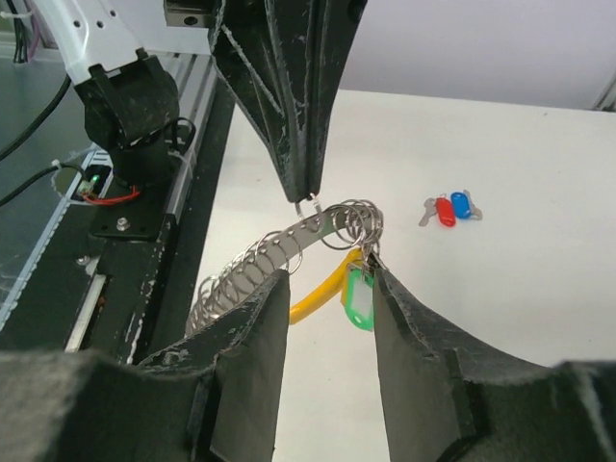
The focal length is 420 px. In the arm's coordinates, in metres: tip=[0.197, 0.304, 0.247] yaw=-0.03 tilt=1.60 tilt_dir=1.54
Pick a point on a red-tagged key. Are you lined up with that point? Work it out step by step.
Red-tagged key: at (444, 204)
Where the gripper would land if lowered vertically: (308, 448)
Offset right in the image ≈ 0.164 m
Offset up in the image ≈ 0.283 m
Image right, in the arm's axes = (cos(yaw), sin(yaw)) = (cos(-0.03), sin(-0.03)) = (1.000, -0.030)
Image up, in the arm's axes = (-sin(yaw), cos(yaw)) = (0.030, 1.000)
Move = offset right × image right + offset up × image up = 0.164 × (1.000, -0.030) + 0.283 × (0.030, 1.000) = (0.172, 0.278) m
New position = tip + move = (0.197, 0.304) + (0.172, 0.278) = (0.369, 0.582) m
Length of the move = √(0.172² + 0.278²) = 0.327 m
Lined up (within 0.02 m)? 0.327 ≥ 0.02, so no
